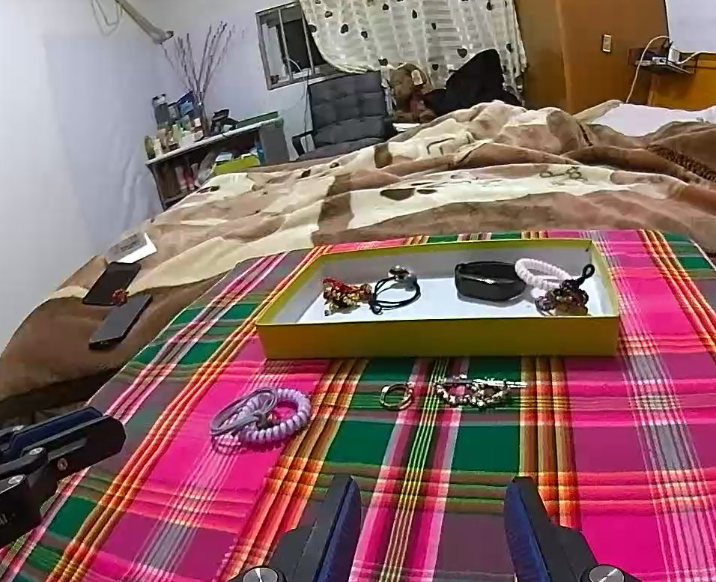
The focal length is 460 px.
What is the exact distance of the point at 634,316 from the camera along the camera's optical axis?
0.323m

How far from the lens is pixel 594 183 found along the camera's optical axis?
88.5 centimetres

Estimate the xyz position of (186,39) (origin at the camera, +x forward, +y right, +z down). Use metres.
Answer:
(2.549, -1.163, -1.676)

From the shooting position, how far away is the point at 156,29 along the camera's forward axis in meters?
2.450

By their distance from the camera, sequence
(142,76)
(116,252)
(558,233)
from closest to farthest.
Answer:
1. (558,233)
2. (116,252)
3. (142,76)

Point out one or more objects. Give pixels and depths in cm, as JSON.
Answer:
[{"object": "bed", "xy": [506, 186], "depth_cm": 91.2}, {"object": "counter", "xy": [695, 472], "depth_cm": 17.9}]

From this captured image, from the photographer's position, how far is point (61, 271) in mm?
1740

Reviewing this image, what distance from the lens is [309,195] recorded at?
1.116m

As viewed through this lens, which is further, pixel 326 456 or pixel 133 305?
pixel 133 305

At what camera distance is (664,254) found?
0.417 meters

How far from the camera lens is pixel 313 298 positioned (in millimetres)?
469

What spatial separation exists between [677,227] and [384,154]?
957 millimetres

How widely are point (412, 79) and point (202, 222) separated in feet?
5.891

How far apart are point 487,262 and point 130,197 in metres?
2.379

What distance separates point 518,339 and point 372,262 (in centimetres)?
20.9

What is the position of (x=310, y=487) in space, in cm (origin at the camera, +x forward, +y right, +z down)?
(24.1, -2.9, 10.8)

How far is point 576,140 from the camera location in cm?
127.4

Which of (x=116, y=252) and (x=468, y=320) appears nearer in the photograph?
(x=468, y=320)
